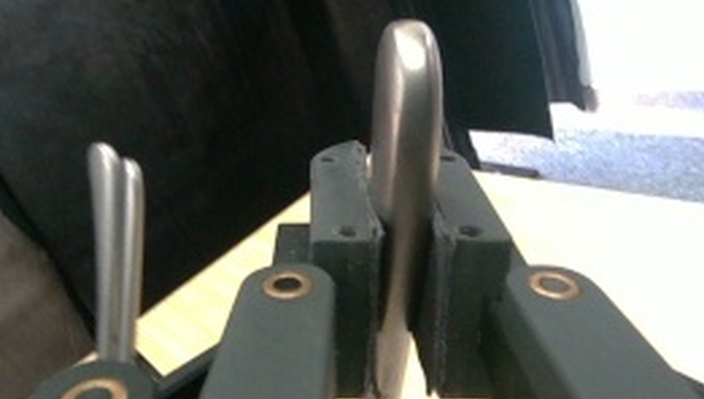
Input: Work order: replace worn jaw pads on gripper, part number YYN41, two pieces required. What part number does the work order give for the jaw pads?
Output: The part number for the jaw pads is YYN41.
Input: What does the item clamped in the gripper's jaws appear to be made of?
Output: Shiny, silvery metal
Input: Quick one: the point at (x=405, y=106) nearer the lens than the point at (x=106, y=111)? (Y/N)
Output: Y
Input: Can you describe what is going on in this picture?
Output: A dark gripper is holding a shiny, rounded piece of silverware upright between its jaws. More slim, silvery handles stand off to the left. Behind them are a pale wooden surface, dark fabric and a bright patch of floor.
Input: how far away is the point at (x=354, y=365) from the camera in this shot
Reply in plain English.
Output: That's 8.6cm.
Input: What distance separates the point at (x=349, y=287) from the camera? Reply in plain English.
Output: Looks like 8.2cm.
